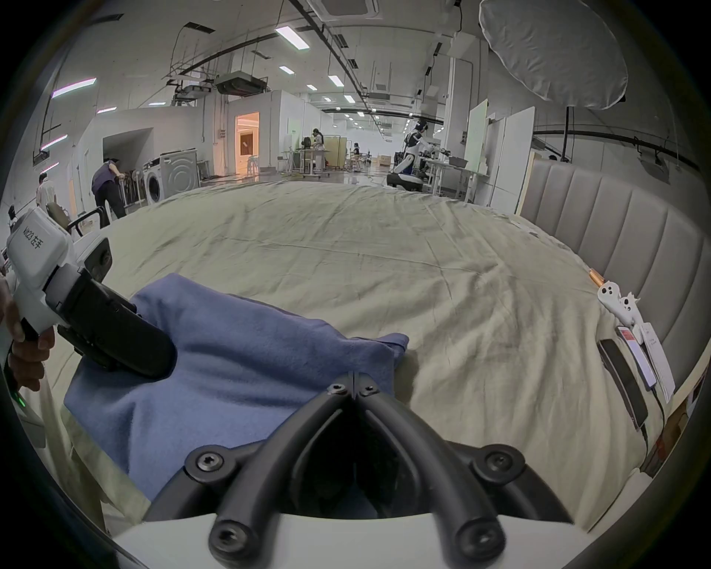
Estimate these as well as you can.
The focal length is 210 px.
point (305, 285) depth estimate ... 23.3cm
dist point (453, 327) to point (435, 423) ... 10.4cm
depth reading for point (415, 353) ... 16.8cm
